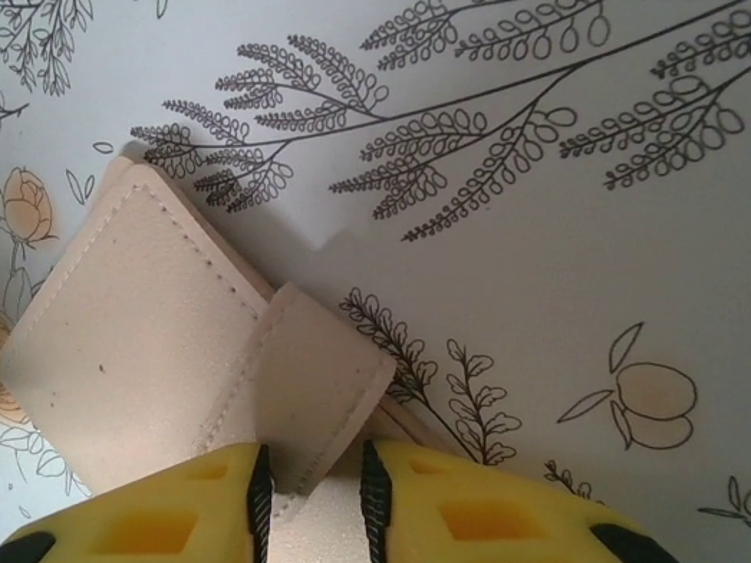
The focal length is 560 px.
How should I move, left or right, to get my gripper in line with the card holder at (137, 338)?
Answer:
Left.
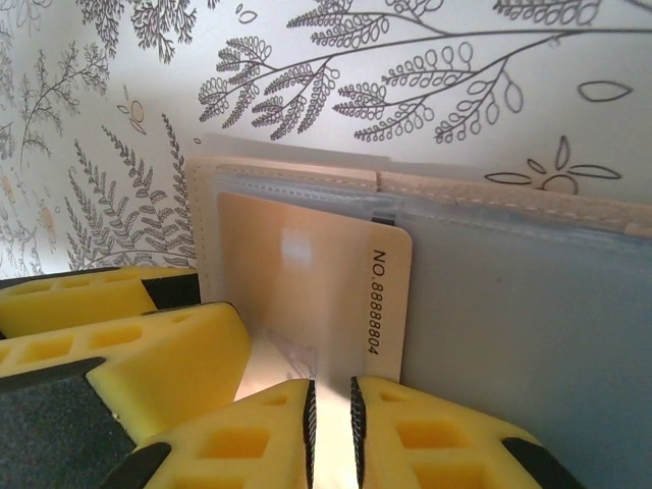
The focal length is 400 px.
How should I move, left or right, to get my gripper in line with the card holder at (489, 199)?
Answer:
Right.
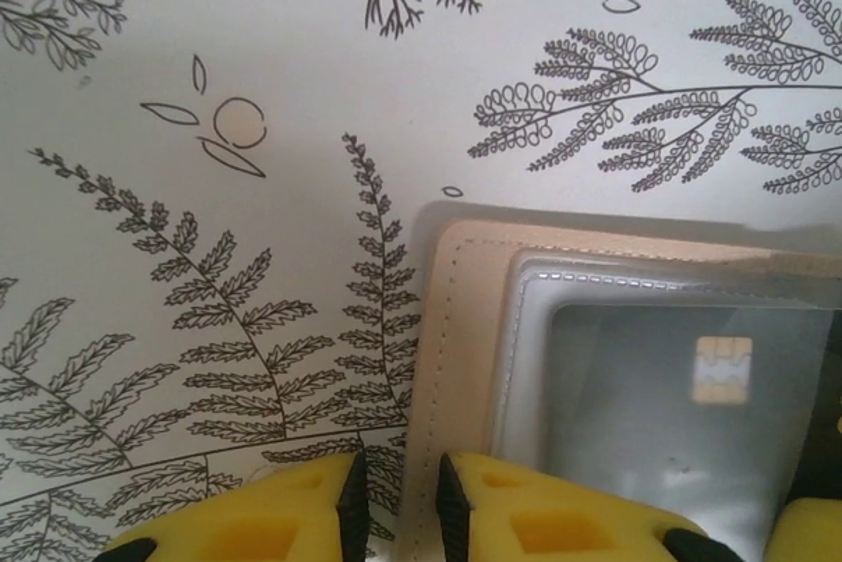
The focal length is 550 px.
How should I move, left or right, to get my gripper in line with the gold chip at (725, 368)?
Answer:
Right.
